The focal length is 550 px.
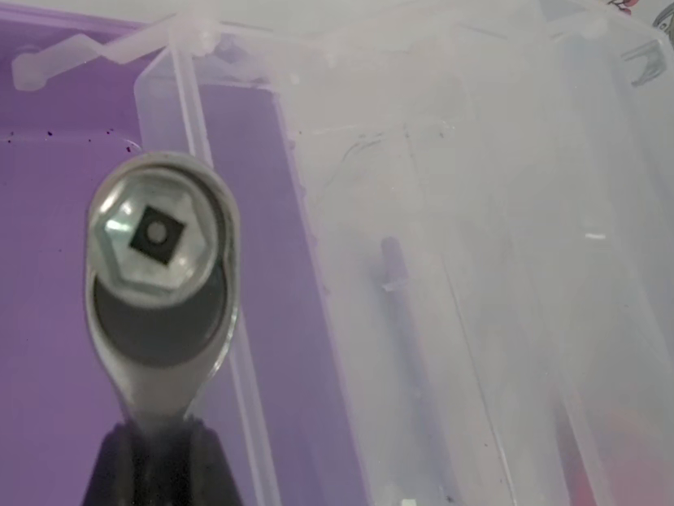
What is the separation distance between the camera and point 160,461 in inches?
3.44

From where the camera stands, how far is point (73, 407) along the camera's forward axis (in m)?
0.182

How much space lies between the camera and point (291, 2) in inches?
12.72

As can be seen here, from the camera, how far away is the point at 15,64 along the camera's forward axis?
0.131 m

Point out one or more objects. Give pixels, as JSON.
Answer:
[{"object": "ratchet", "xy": [163, 255]}]

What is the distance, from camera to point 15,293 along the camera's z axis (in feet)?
0.561
